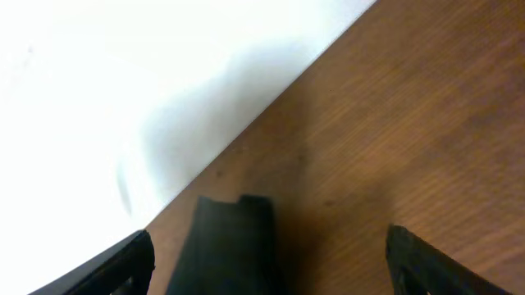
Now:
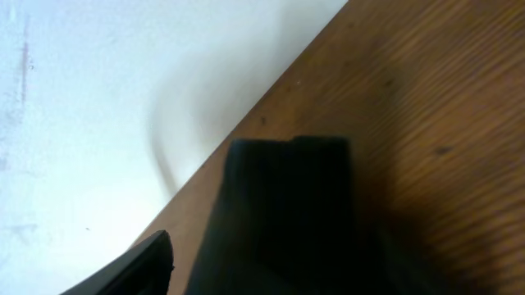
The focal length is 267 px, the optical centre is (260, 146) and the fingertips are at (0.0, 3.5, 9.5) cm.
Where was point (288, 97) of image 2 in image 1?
[238, 157]
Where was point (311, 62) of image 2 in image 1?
[253, 135]
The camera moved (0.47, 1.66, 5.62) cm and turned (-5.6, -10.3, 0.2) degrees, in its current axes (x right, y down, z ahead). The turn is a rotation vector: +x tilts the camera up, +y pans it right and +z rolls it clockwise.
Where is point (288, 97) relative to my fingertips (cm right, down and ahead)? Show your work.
Same point in image 1: (238, 157)
Lens distortion: small
Without the rotation = (238, 157) rotated by (5.6, 10.3, -0.2) degrees = (286, 131)
Shift in y = 131 − 97 = 34 px
Pixels from centre = 131 − 146 = -15 px
Depth = (focal length × move down − pixels from centre × move ahead) / shift = (267 × 1.66 − (-15) × 5.62) / 34 = (443.22 − (-84.3)) / 34 = 527.52 / 34 = 15.5 cm
Right of the camera = (x − centre x) × depth / focal length = (288 − 260) × 15.5 / 267 = 1.6 cm
Down from the camera = (y − centre y) × depth / focal length = (97 − 146) × 15.5 / 267 = -2.8 cm
From the fingertips = (right, down, depth) − fingertips = (1.6, -2.8, 15.5) − (0.0, 3.5, 9.5) = (1.6, -6.3, 6.0) cm
Between the fingers? no
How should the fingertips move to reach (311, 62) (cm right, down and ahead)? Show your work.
Same point in image 1: (253, 135)
Lens distortion: small
Without the rotation = (253, 135) rotated by (5.6, 10.3, -0.2) degrees = (301, 108)
Shift in y = 108 − 62 = 46 px
Pixels from centre = 108 − 146 = -38 px
Depth = (focal length × move down − pixels from centre × move ahead) / shift = (267 × 1.66 − (-38) × 5.62) / 46 = (443.22 − (-213.56)) / 46 = 656.78 / 46 = 14.3 cm
Right of the camera = (x − centre x) × depth / focal length = (311 − 260) × 14.3 / 267 = 2.7 cm
Down from the camera = (y − centre y) × depth / focal length = (62 − 146) × 14.3 / 267 = -4.5 cm
From the fingertips = (right, down, depth) − fingertips = (2.7, -4.5, 14.3) − (0.0, 3.5, 9.5) = (2.7, -8.0, 4.8) cm
Between the fingers? no
